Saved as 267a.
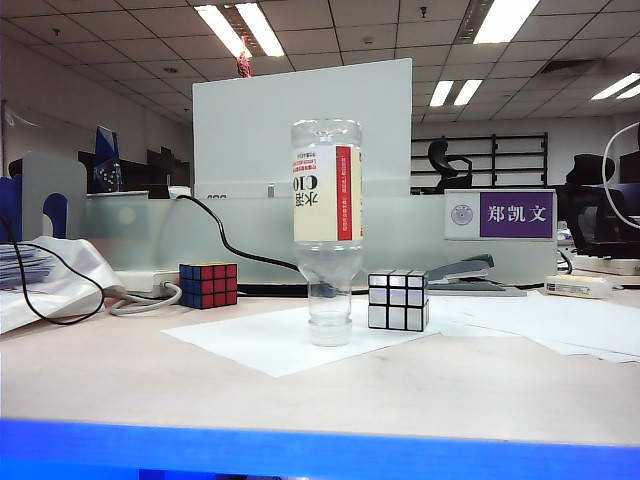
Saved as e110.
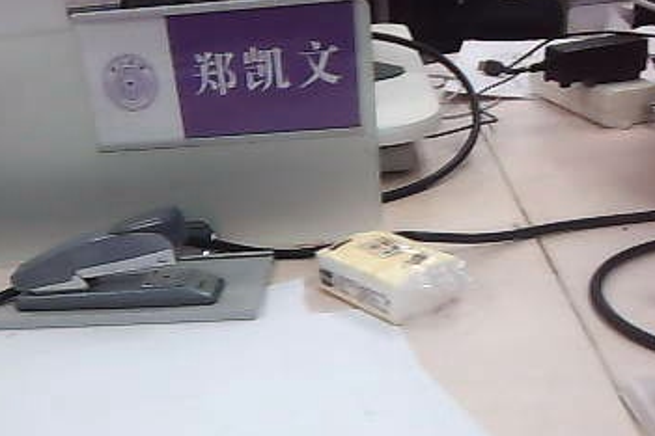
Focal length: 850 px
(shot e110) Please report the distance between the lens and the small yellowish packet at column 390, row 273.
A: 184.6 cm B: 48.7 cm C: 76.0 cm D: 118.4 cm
B
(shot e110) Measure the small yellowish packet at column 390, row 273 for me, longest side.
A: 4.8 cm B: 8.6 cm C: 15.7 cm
B
